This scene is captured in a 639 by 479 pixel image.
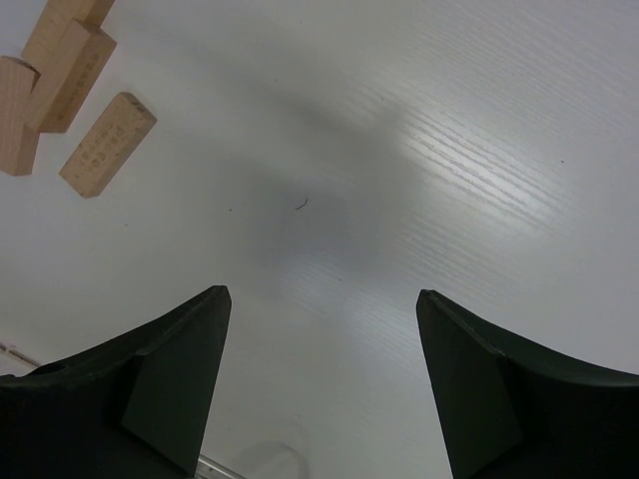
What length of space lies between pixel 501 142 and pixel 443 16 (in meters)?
0.079

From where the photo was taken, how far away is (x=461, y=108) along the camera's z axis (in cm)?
23.2

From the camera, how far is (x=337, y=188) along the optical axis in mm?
255

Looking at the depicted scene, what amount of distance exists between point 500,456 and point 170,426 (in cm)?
7.6

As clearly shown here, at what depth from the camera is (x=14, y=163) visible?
26.8cm

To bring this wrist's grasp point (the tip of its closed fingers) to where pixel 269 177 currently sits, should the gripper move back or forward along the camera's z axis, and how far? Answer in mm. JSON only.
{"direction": "forward", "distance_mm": 111}

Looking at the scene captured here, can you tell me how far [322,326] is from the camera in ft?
0.932

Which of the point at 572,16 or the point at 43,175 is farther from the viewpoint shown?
the point at 43,175

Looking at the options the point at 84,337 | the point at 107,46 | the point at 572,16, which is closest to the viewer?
the point at 572,16

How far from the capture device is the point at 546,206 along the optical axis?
241mm

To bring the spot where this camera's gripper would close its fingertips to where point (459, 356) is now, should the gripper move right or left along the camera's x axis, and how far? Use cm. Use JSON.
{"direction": "right", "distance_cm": 3.8}

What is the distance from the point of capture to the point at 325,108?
0.243 meters

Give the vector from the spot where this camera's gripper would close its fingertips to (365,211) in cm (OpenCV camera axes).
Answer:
(2.8, -4.3, 10.8)

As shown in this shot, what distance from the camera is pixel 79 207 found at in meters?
0.284

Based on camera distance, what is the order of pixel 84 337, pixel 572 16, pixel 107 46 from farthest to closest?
pixel 84 337, pixel 107 46, pixel 572 16

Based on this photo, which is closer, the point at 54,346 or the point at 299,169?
the point at 299,169

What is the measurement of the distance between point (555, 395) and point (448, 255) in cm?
20.3

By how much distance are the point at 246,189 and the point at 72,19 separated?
0.460 ft

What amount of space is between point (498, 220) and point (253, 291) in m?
0.173

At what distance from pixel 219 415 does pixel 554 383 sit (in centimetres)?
30.9

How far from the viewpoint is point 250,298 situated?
28.6 centimetres

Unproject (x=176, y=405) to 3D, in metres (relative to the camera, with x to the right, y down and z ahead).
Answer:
(-0.038, 0.041, 0.099)

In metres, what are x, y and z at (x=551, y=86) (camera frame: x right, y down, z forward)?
(0.129, -0.091, 0.223)

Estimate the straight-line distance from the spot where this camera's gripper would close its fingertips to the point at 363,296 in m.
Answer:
0.129

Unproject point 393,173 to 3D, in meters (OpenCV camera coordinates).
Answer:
(0.042, -0.045, 0.248)

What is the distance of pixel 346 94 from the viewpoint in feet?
0.785
